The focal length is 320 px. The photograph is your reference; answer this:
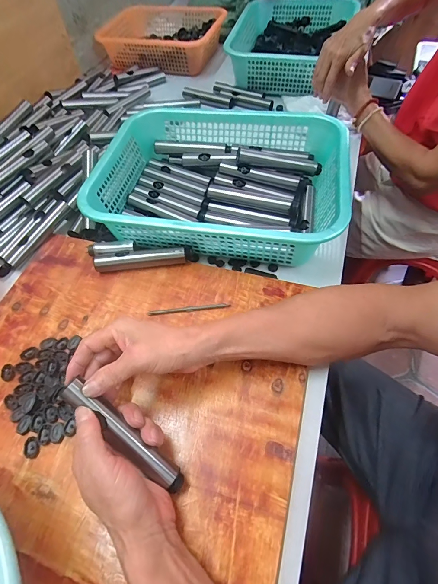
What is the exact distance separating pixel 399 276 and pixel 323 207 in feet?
3.04

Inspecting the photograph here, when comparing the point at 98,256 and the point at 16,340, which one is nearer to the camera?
the point at 16,340

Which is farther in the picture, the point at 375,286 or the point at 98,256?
the point at 98,256

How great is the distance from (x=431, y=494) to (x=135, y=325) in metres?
0.41

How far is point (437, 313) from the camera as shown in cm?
32.2

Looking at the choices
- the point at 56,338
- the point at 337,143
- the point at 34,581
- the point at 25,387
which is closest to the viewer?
the point at 34,581

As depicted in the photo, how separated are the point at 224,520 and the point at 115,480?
0.419 ft

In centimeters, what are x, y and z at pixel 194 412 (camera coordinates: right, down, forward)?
(-3.0, 14.2, 37.4)

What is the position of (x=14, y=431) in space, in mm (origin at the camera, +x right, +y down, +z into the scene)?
(-245, 166, 367)

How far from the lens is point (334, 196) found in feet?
1.51

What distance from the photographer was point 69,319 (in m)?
0.45

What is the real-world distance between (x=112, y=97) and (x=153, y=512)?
2.845ft

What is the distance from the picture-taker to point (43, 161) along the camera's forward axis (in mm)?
599

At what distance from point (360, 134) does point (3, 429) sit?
79.2 cm

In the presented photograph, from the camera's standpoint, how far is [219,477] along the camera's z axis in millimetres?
338

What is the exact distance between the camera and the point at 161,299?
461 millimetres

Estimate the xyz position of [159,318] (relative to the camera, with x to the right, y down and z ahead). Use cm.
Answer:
(-8.5, 3.7, 44.3)

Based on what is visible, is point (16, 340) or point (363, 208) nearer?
point (16, 340)

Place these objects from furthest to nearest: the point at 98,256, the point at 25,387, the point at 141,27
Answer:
the point at 141,27
the point at 98,256
the point at 25,387

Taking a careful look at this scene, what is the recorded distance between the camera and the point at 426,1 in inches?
25.73

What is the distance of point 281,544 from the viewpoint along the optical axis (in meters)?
0.31

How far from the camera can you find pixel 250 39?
0.93m

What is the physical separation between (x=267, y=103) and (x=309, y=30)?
36.2cm
